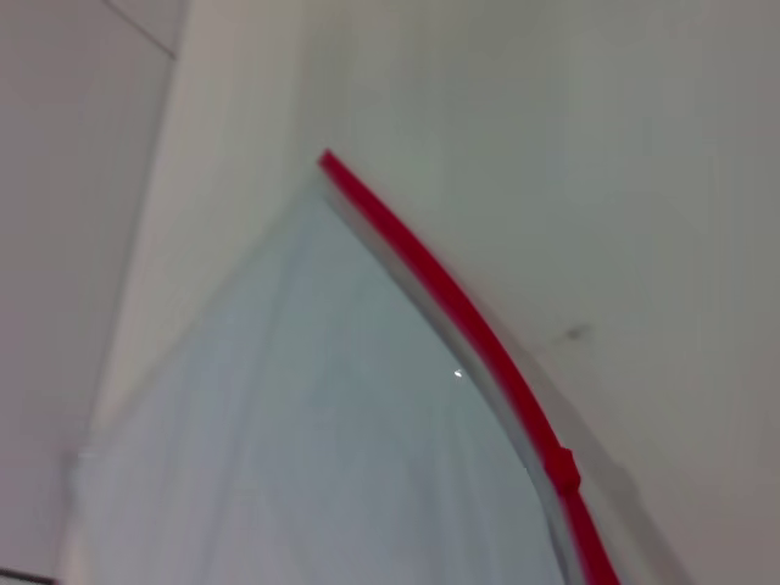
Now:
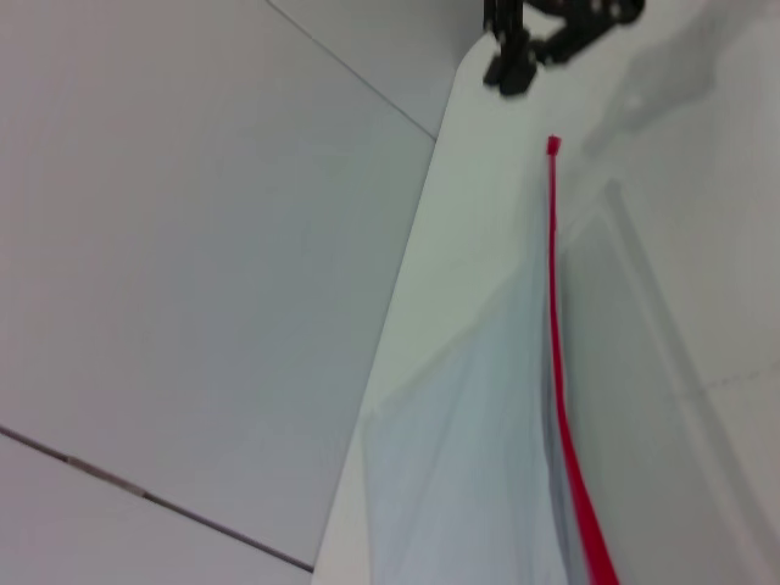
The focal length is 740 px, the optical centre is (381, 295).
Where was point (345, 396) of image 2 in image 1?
[88, 372]
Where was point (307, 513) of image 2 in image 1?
[45, 517]
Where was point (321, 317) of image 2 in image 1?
[50, 278]
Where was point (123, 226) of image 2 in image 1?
out of view
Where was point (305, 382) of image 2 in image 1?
[33, 360]
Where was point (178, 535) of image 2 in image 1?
out of view
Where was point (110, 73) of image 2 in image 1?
out of view
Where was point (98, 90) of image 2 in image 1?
out of view
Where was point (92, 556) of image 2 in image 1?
out of view
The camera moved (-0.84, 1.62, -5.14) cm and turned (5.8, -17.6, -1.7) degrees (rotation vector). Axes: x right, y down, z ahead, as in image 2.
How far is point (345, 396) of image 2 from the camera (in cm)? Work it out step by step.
Match in image 1: (88, 372)
Lens distortion: small
Corrected for the turn = (88, 372) rotated by (-5.8, 17.6, 1.7) degrees = (324, 436)
Disparity in y = 436 - 396 = 40 px
Pixels from centre = 436 - 295 = 141 px
Depth = (focal length · move down - pixels from centre · move ahead) / disparity = (740 · 1.62 - 141 · (-5.14)) / 40 = (1198.8 - (-724.74)) / 40 = 1923.54 / 40 = 48.1 cm
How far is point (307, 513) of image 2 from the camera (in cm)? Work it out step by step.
Match in image 1: (45, 517)
Lens distortion: small
Corrected for the turn = (45, 517) rotated by (-5.8, 17.6, 1.7) degrees = (279, 572)
Disparity in y = 572 - 513 = 59 px
Pixels from centre = 572 - 295 = 277 px
Depth = (focal length · move down - pixels from centre · move ahead) / disparity = (740 · 1.62 - 277 · (-5.14)) / 59 = (1198.8 - (-1423.78)) / 59 = 2622.58 / 59 = 44.5 cm
